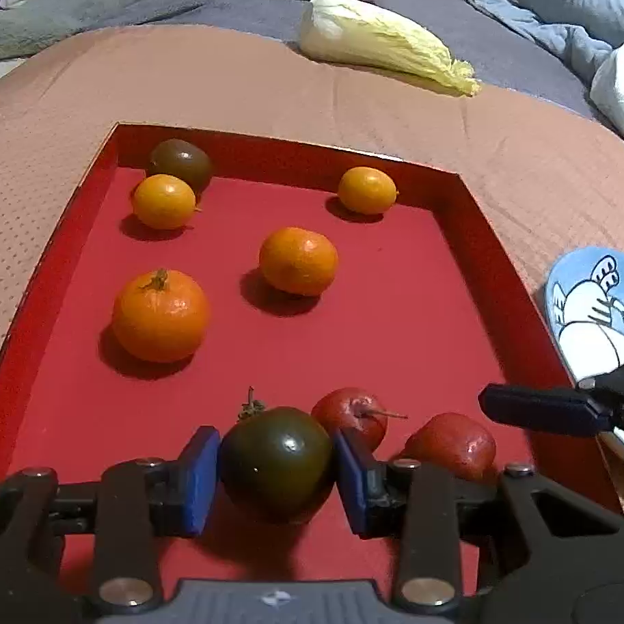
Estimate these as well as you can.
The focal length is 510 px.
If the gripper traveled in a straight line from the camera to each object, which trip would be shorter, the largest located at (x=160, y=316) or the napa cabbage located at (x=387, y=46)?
the largest
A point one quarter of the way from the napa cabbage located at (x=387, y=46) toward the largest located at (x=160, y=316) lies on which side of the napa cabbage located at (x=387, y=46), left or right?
left
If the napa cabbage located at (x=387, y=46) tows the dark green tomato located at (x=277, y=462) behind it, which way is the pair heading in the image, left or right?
right
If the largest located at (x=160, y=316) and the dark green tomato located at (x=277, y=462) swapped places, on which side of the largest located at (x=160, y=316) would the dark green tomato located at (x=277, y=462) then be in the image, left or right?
left
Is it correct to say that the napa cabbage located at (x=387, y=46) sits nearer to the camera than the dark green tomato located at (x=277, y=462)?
no
